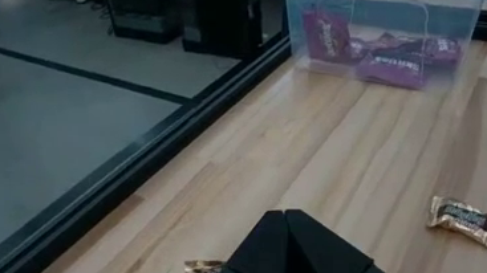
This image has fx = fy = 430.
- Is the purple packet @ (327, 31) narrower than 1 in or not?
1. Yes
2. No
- 2. No
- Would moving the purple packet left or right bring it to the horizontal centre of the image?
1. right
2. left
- 2. left
